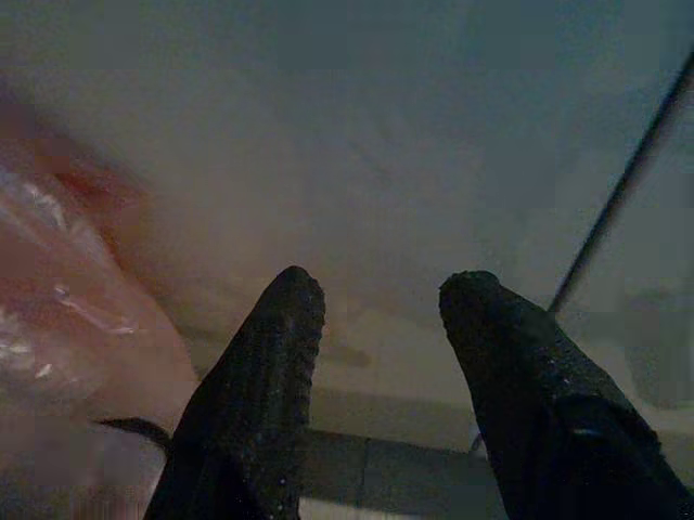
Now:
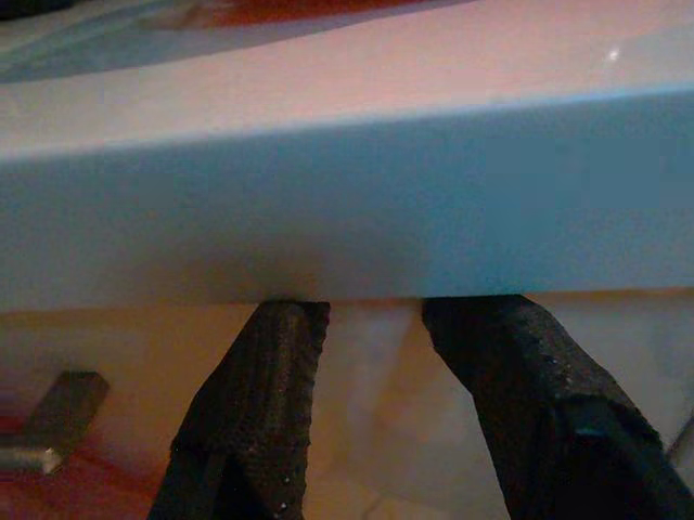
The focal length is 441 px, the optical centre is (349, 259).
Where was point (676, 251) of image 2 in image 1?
out of view
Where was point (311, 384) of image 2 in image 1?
on the gripper
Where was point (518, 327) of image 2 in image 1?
on the gripper
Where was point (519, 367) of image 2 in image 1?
on the gripper
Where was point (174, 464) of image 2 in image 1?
on the gripper
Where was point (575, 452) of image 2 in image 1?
on the gripper
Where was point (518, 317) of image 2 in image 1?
on the gripper
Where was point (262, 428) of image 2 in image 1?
on the gripper
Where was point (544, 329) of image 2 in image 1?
on the gripper
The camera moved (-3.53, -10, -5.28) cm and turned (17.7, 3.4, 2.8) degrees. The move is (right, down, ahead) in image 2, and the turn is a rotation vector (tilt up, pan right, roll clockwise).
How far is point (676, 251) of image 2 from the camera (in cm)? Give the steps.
In image 1: out of view, so can't triangulate
Depth: about 6.5 cm
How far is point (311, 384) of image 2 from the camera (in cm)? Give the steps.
In image 1: it moves with the camera, so can't triangulate
Depth: about 7.6 cm
